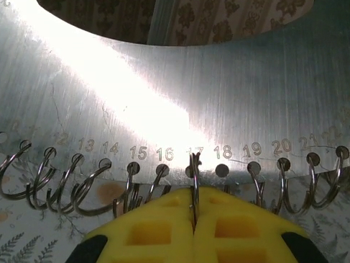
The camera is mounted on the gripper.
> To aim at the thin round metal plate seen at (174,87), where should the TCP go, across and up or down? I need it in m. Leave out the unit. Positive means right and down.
-0.007, -0.030
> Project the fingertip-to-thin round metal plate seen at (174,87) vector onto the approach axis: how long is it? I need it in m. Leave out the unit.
0.025
